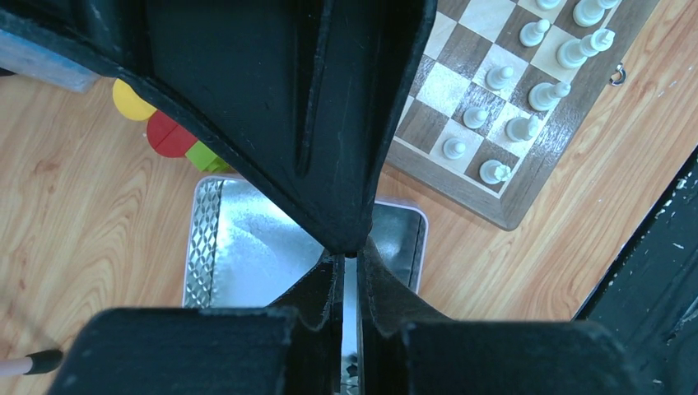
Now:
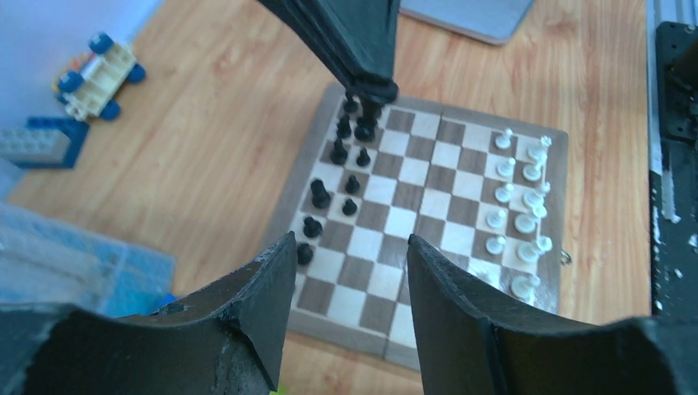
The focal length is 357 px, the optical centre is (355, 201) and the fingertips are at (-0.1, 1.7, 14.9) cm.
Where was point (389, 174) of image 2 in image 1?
out of view
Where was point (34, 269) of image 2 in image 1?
out of view
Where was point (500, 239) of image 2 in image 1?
[543, 27]
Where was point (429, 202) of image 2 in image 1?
out of view
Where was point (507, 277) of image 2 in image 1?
[530, 80]
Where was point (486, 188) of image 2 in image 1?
out of view
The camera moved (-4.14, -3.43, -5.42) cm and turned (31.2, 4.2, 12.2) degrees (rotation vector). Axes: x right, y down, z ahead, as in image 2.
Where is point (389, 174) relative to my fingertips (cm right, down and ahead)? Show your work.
Match in image 1: out of view, so can't triangulate
Depth by eye ~ 38.3 cm
Right of the camera = (x - centre x) * depth / focal length = (389 - 355) * 38.3 / 357 = 3.6 cm
Down from the camera = (y - centre y) * depth / focal length = (174 - 201) * 38.3 / 357 = -2.9 cm
Offset = (right, down, depth) - fingertips = (3.6, -2.9, 38.3) - (-0.1, 1.7, 14.9) = (3.7, -4.6, 23.4) cm
Between the fingers? no
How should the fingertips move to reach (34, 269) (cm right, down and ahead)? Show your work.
Match in image 1: out of view, so can't triangulate
Depth by eye ~ 24.8 cm
Right of the camera ~ -22.6 cm
Down from the camera ~ 4.8 cm
Offset = (right, down, depth) - fingertips = (-22.6, 4.8, 24.8) - (-0.1, 1.7, 14.9) = (-22.5, 3.1, 9.9) cm
Between the fingers? no
